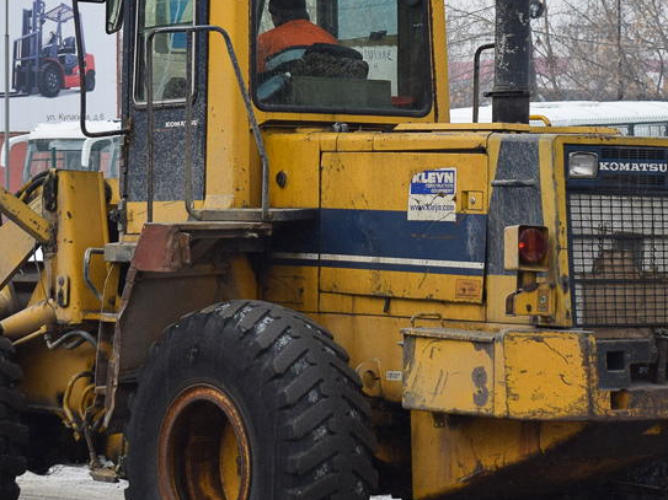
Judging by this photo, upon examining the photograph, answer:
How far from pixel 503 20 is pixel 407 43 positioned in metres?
0.73

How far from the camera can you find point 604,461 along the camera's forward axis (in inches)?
262

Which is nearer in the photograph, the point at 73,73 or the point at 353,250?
the point at 353,250

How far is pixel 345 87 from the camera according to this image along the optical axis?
7813 mm

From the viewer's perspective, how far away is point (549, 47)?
1548 inches

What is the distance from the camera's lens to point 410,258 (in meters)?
6.93

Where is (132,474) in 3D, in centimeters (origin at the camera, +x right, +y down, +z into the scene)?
(-87, 97, 714)

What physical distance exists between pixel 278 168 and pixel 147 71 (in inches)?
37.2

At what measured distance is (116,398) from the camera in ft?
24.8

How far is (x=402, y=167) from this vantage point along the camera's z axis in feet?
22.8

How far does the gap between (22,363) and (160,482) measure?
1845 mm

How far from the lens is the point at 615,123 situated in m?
25.8

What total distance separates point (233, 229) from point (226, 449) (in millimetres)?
955

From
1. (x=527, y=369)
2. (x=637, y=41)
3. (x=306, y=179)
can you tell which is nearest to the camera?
(x=527, y=369)

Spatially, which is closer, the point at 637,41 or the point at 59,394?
the point at 59,394

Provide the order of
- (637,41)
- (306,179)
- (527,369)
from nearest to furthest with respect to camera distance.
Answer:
(527,369) < (306,179) < (637,41)

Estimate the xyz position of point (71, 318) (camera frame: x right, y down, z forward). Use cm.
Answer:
(-129, 34, 810)

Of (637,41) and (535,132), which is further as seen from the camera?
(637,41)

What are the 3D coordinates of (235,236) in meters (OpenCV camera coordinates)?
(-0.43, -0.06, 7.28)

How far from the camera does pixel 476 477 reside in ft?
21.7

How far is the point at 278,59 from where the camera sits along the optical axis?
25.0 feet

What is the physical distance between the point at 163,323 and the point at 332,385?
140 cm

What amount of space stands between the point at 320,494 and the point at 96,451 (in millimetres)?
1929
